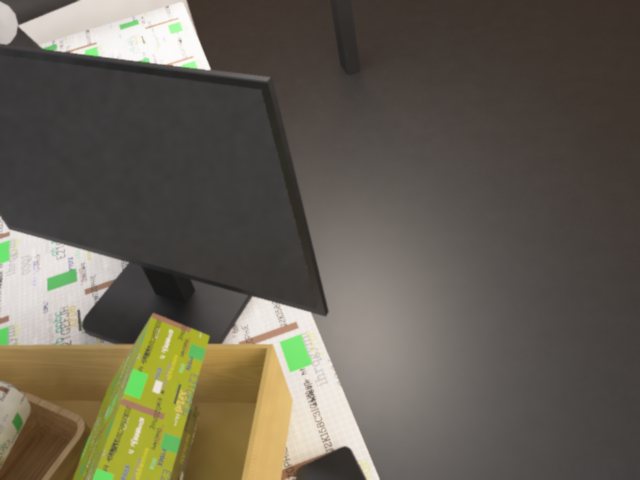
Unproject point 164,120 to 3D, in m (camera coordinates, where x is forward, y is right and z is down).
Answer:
(0.701, -0.157, -0.121)

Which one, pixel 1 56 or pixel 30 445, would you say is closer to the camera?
pixel 1 56

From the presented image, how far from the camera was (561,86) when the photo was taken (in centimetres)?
230.2

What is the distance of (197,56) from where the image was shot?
1.50m

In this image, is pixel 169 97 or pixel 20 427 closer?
pixel 169 97

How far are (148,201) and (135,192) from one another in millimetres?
18

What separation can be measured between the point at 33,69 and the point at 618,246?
151.7cm

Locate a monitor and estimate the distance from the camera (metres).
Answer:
(157,186), 0.791 metres

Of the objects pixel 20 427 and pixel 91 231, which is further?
pixel 91 231

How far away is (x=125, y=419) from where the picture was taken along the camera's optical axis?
600 millimetres

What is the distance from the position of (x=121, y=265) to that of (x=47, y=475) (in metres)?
0.40

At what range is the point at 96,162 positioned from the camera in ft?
2.66

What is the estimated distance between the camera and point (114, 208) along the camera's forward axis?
2.847ft

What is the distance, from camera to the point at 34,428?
863 millimetres

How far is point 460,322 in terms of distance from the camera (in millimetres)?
1702

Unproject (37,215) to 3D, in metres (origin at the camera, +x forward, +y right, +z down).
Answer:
(0.973, -0.396, -0.034)

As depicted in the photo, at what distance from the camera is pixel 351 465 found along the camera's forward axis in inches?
30.74

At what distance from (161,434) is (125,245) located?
37.6 centimetres
